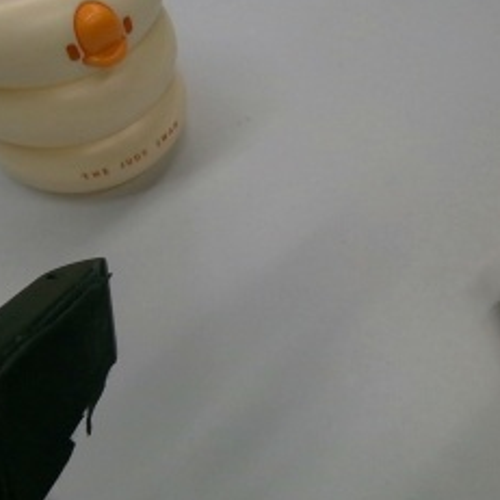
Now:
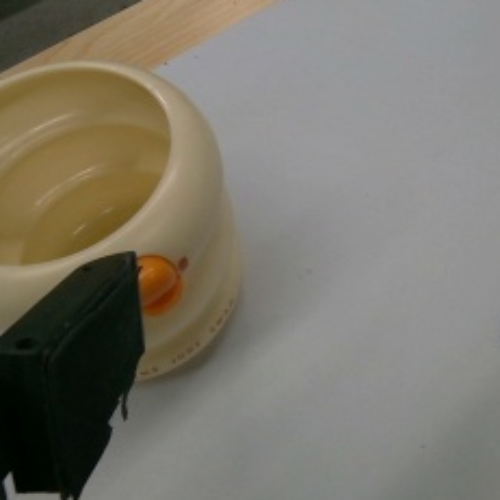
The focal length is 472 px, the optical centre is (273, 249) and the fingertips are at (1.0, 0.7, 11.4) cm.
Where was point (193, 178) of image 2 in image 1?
out of view
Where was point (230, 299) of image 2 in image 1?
[175, 121]
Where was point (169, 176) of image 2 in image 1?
out of view
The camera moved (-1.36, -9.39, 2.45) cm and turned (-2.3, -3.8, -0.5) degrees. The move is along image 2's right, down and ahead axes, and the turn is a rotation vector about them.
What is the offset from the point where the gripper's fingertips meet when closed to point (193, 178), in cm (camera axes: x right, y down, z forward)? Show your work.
In image 1: out of view, so can't triangulate
Depth by eye: about 14.4 cm
Right of the camera = (x - centre x) * depth / focal length = (193 - 273) * 14.4 / 472 = -2.4 cm
Down from the camera = (y - centre y) * depth / focal length = (178 - 249) * 14.4 / 472 = -2.2 cm
From the fingertips = (right, down, depth) - fingertips = (-2.4, -2.2, 14.4) - (1.0, 0.7, 11.4) = (-3.4, -2.9, 3.0) cm
Would closing now pinch that exact spot? no
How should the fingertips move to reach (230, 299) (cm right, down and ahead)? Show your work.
In image 1: (175, 121)
Lens distortion: small
Without the rotation = (175, 121) rotated by (2.3, 3.8, 0.5) degrees = (208, 101)
Disparity in y = 101 - 299 = -198 px
Pixels from centre = 101 - 249 = -148 px
Depth = (focal length * move down - pixels from centre * move ahead) / disparity = (472 * (-9.39) - (-148) * 2.45) / (-198) = (-4432.08 - (-362.6)) / (-198) = -4069.48 / (-198) = 20.6 cm
Right of the camera = (x - centre x) * depth / focal length = (230 - 273) * 20.6 / 472 = -1.9 cm
Down from the camera = (y - centre y) * depth / focal length = (299 - 249) * 20.6 / 472 = 2.2 cm
From the fingertips = (right, down, depth) - fingertips = (-1.9, 2.2, 20.6) - (1.0, 0.7, 11.4) = (-2.9, 1.5, 9.2) cm
Would closing now pinch that exact spot? no
